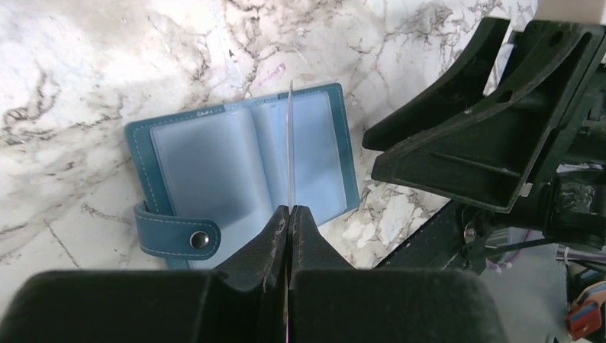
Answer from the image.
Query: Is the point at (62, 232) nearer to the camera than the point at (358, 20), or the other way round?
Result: the point at (62, 232)
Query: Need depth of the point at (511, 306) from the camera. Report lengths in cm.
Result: roughly 52.5 centimetres
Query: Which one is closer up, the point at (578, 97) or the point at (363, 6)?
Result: the point at (578, 97)
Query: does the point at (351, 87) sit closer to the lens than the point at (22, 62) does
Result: no
